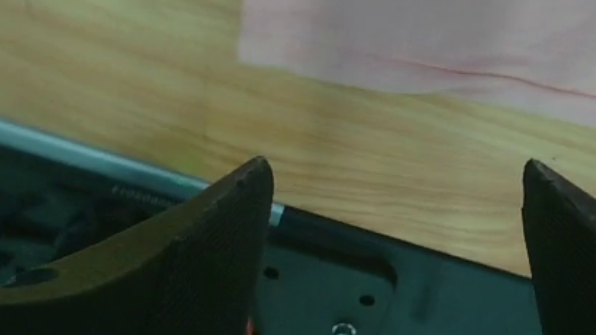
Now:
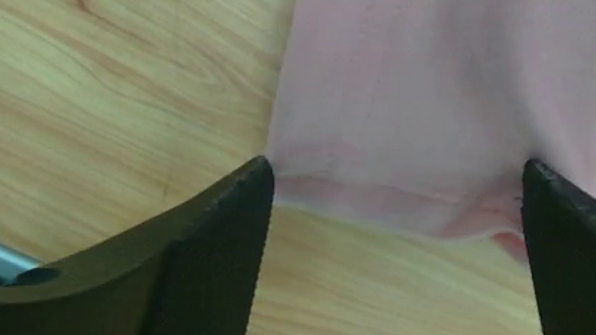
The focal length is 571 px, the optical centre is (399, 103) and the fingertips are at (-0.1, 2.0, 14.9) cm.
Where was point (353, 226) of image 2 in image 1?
[362, 89]
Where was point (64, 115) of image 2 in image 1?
[116, 27]
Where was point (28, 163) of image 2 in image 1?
[94, 72]
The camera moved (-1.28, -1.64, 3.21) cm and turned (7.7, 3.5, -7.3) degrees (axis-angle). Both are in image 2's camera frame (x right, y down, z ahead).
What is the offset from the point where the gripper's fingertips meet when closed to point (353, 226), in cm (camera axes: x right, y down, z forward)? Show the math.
Match in image 1: (362, 89)
Lens distortion: small
Corrected for the turn = (362, 89) rotated by (-7.7, -3.5, 7.3) degrees = (324, 159)
Parallax in y = 159 − 226 = -67 px
Pixels from centre = 159 − 103 = 56 px
Depth = (focal length × move down − pixels from centre × move ahead) / parallax = (571 × (-1.64) − 56 × 3.21) / (-67) = (-936.44 − 179.76) / (-67) = -1116.2 / (-67) = 16.7 cm
Right of the camera = (x − centre x) × depth / focal length = (353 − 399) × 16.7 / 571 = -1.3 cm
Down from the camera = (y − centre y) × depth / focal length = (226 − 103) × 16.7 / 571 = 3.6 cm
Offset = (right, down, depth) − fingertips = (-1.3, 3.6, 16.7) − (-0.1, 2.0, 14.9) = (-1.2, 1.6, 1.8) cm
Would closing now pinch that exact spot? no
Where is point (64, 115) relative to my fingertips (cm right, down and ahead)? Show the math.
Match in image 1: (116, 27)
Lens distortion: small
Corrected for the turn = (116, 27) rotated by (-7.7, -3.5, 7.3) degrees = (83, 65)
Parallax in y = 65 − 115 = -50 px
Pixels from centre = 65 − 103 = -38 px
Depth = (focal length × move down − pixels from centre × move ahead) / parallax = (571 × (-1.64) − (-38) × 3.21) / (-50) = (-936.44 − (-121.98)) / (-50) = -814.46 / (-50) = 16.3 cm
Right of the camera = (x − centre x) × depth / focal length = (64 − 399) × 16.3 / 571 = -9.6 cm
Down from the camera = (y − centre y) × depth / focal length = (115 − 103) × 16.3 / 571 = 0.3 cm
Offset = (right, down, depth) − fingertips = (-9.6, 0.3, 16.3) − (-0.1, 2.0, 14.9) = (-9.5, -1.7, 1.4) cm
Would closing now pinch that exact spot? no
